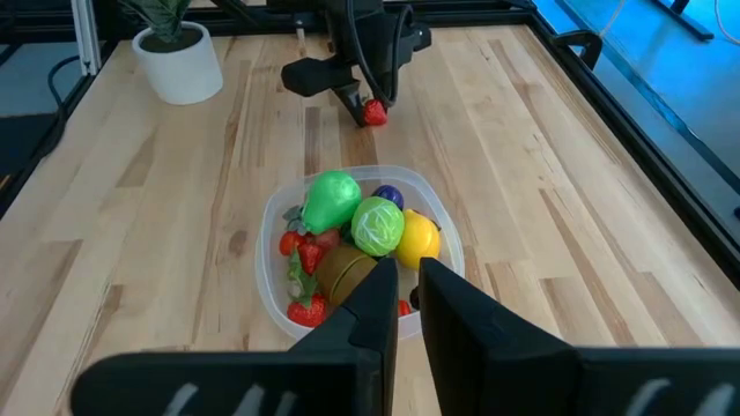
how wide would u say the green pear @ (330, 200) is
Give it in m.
0.053m
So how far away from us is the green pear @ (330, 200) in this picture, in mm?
344mm
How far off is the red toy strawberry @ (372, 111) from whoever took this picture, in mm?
496mm
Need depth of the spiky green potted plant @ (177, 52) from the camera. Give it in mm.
499mm
